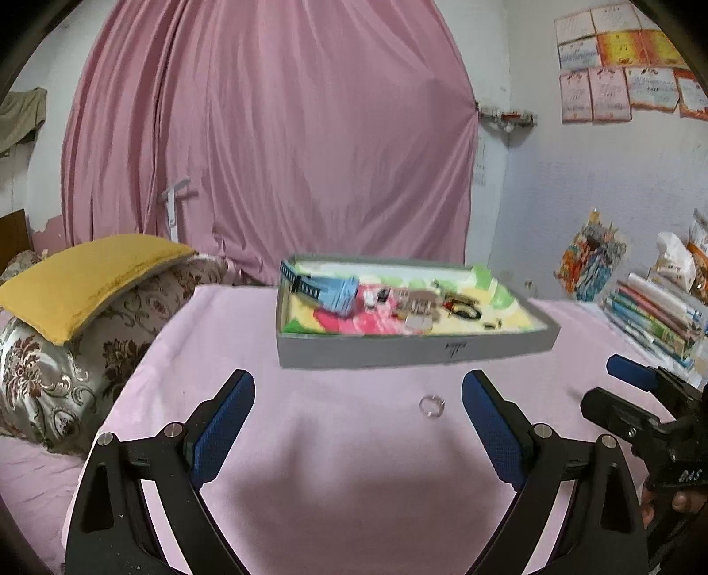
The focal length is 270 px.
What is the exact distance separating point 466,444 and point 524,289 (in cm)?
129.3

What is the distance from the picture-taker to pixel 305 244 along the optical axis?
1291 mm

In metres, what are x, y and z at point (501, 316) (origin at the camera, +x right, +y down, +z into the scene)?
(0.222, 0.028, 0.371)

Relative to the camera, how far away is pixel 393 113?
1.045 m

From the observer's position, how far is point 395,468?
152 mm

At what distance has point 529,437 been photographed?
61mm

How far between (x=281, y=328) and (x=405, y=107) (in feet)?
4.136

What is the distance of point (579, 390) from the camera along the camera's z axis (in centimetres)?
22.1

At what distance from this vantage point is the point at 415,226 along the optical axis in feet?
4.299

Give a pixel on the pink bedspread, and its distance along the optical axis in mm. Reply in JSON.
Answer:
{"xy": [309, 465], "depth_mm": 149}

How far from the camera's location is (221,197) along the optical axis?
3.651 feet

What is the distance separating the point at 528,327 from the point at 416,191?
1065 millimetres

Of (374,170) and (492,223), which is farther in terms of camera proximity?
(492,223)

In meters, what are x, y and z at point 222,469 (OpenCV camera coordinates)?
(-0.083, 0.107, 0.131)

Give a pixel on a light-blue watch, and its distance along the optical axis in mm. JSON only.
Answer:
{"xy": [336, 294], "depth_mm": 300}

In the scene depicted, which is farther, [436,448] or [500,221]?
[500,221]

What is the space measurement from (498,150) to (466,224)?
1.618ft

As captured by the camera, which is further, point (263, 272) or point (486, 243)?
point (486, 243)

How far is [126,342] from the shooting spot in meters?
0.401
